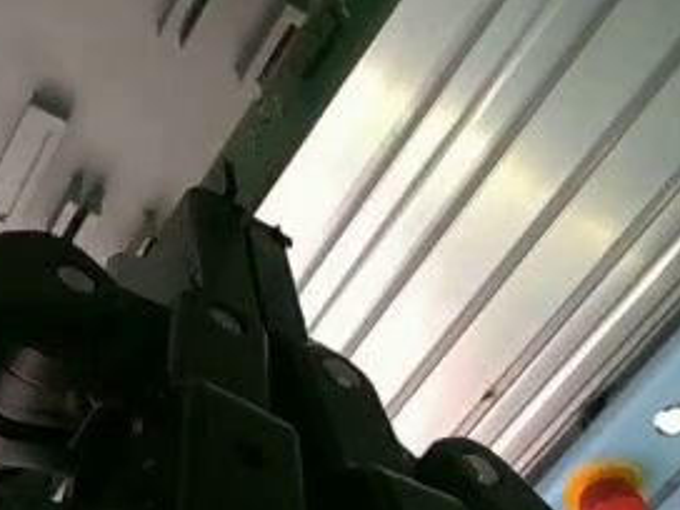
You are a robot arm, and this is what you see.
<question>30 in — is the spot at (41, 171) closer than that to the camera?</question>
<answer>Yes</answer>
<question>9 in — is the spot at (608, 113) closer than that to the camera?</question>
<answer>No</answer>
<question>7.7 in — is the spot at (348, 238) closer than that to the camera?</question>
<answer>No</answer>
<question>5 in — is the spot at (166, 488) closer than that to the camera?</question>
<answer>Yes</answer>
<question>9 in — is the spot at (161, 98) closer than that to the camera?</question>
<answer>No</answer>
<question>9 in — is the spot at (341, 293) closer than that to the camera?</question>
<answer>No</answer>
